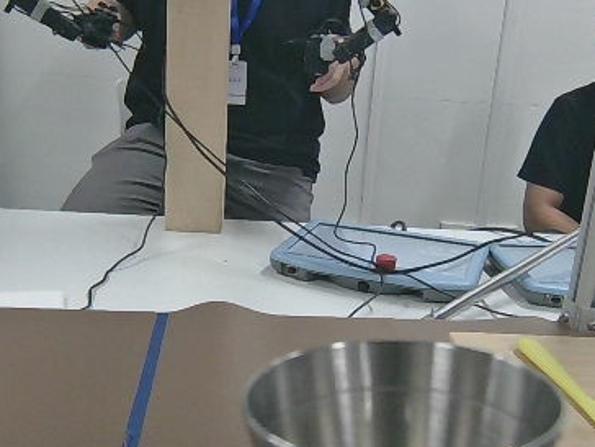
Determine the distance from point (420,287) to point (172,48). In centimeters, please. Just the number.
54
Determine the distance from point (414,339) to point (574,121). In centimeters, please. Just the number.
131
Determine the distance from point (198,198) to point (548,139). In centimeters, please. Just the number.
97
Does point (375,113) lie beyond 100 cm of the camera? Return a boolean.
True
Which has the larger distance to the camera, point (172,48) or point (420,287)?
point (172,48)
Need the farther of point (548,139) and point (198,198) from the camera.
point (548,139)
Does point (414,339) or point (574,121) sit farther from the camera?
point (574,121)
